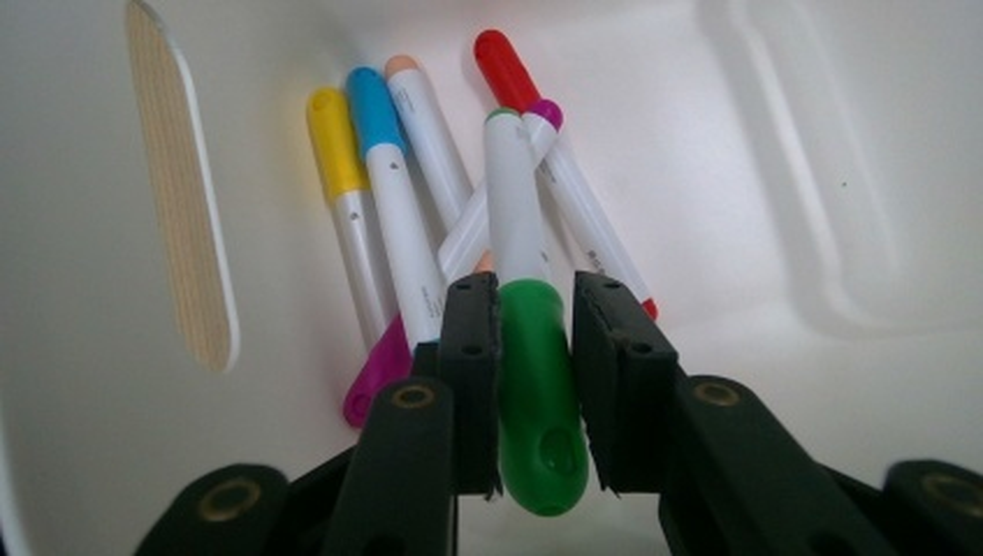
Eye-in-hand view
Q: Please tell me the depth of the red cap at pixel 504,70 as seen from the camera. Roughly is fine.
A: approximately 20 cm
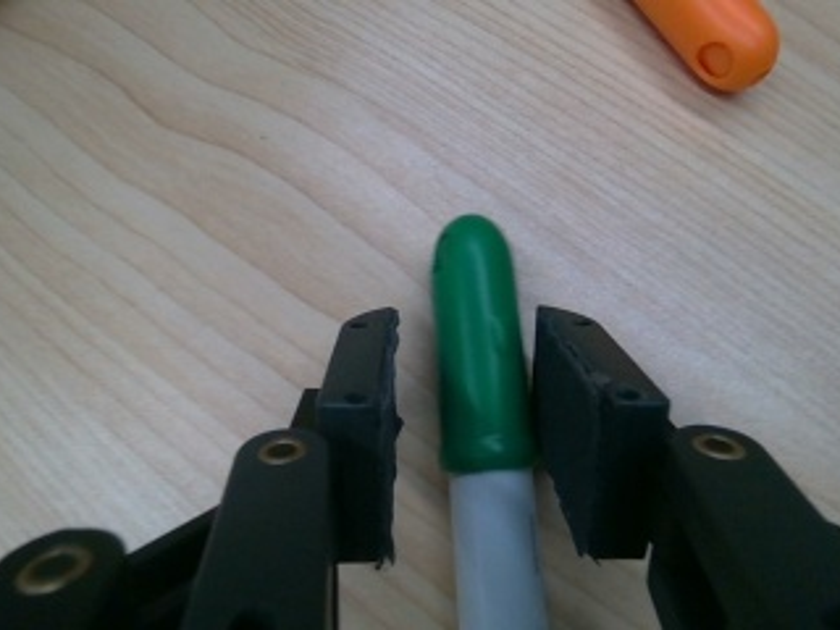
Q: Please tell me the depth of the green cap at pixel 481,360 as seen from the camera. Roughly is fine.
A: approximately 9 cm
